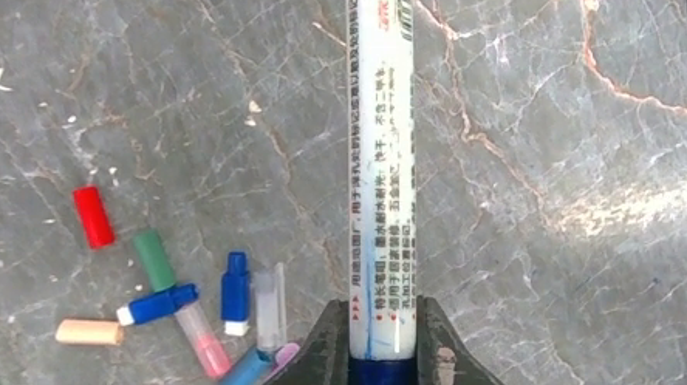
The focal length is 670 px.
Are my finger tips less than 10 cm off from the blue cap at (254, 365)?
No
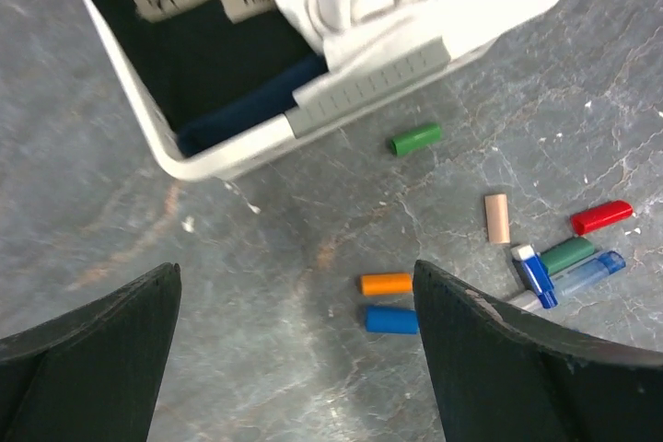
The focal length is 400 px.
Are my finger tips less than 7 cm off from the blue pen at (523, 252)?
No
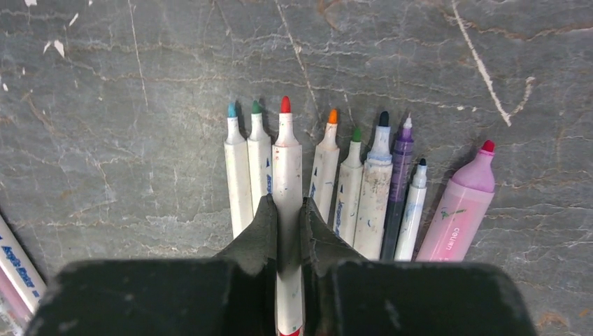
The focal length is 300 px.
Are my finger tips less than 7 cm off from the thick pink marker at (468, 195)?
No
